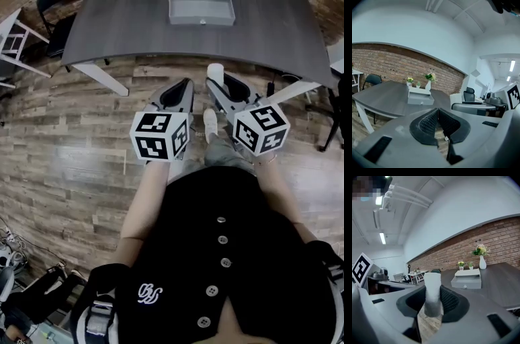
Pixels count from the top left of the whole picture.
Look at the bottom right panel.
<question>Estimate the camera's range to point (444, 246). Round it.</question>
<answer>~116 centimetres</answer>
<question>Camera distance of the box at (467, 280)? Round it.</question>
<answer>~42 centimetres</answer>
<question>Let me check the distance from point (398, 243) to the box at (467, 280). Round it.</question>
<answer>~435 centimetres</answer>
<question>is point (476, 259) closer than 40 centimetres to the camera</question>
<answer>nope</answer>
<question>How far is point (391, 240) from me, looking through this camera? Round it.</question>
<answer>~243 centimetres</answer>
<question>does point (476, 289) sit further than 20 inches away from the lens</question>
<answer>nope</answer>
